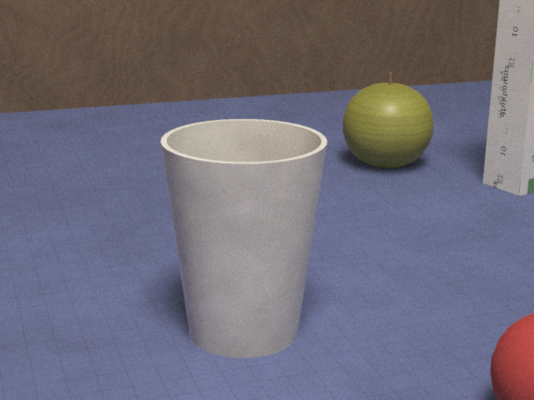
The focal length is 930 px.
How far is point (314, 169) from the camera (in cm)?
47.3
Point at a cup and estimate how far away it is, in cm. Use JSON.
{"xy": [244, 228], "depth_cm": 46.6}
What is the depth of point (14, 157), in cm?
84.7
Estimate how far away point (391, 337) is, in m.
0.525
